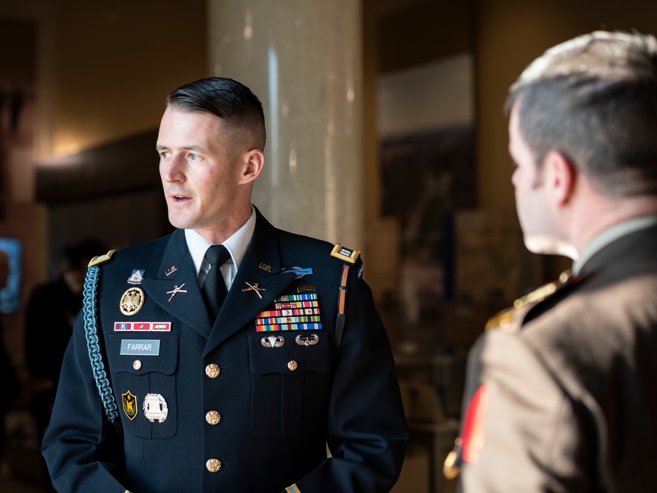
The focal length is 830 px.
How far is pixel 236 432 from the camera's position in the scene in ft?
6.34

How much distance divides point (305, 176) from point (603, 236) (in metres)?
2.82

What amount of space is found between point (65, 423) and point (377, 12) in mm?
9093

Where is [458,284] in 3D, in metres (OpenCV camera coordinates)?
(1.40, 0.41, 9.01)

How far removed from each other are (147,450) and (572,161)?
1272 millimetres

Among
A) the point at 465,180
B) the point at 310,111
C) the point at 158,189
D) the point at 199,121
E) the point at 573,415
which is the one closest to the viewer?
the point at 573,415

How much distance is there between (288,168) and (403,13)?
21.8 ft

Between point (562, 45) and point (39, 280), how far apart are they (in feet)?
38.4

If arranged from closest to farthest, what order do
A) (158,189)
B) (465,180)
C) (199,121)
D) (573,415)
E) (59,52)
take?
(573,415)
(199,121)
(158,189)
(465,180)
(59,52)

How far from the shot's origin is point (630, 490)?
1.05 metres

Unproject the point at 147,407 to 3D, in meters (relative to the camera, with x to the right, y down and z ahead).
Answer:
(-0.43, 0.38, 1.97)

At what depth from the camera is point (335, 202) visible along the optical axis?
13.1 feet

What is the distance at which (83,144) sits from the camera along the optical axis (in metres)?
11.0

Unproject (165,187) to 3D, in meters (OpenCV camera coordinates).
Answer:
(-0.39, -0.14, 2.00)

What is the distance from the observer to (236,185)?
205 centimetres

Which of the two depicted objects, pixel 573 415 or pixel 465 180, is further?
pixel 465 180

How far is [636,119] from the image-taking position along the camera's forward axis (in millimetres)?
1112

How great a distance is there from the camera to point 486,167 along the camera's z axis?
30.1 feet

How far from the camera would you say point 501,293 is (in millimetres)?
8445

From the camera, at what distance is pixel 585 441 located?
103 cm

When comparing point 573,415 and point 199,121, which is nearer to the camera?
point 573,415

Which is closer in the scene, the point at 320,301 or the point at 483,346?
the point at 483,346

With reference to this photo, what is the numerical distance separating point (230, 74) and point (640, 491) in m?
3.26
